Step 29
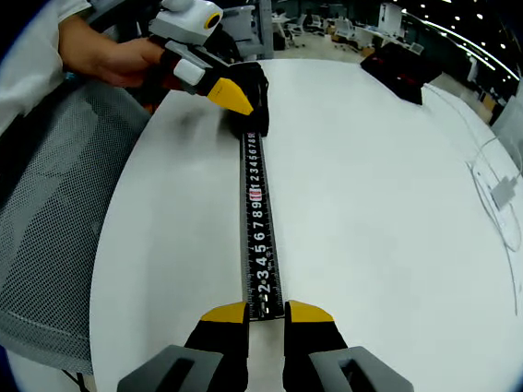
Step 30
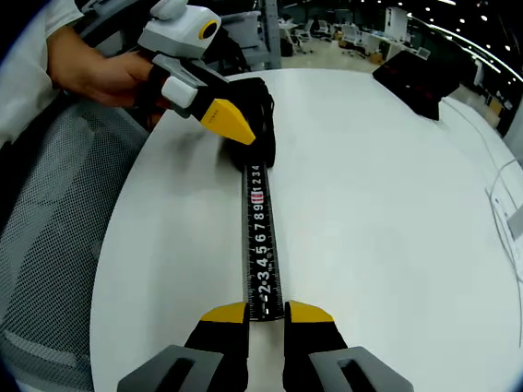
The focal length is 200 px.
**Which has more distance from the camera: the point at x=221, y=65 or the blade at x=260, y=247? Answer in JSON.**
{"result": "point at x=221, y=65"}

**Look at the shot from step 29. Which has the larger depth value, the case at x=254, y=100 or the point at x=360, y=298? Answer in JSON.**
{"result": "case at x=254, y=100"}

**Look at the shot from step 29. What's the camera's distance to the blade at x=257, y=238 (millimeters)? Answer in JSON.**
{"result_mm": 145}

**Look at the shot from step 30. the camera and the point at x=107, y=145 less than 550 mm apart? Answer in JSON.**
{"result": true}

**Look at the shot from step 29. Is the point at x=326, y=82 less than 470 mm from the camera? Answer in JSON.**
{"result": true}

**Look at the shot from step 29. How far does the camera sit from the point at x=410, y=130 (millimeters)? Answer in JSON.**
{"result_mm": 230}

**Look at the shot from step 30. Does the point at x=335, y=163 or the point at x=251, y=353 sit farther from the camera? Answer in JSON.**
{"result": "point at x=335, y=163"}

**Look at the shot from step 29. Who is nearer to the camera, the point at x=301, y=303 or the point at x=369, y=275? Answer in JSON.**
{"result": "point at x=301, y=303"}

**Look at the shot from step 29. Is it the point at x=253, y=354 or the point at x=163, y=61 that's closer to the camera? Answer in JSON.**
{"result": "point at x=253, y=354"}

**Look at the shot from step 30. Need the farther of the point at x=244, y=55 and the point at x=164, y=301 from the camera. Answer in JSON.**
{"result": "point at x=244, y=55"}

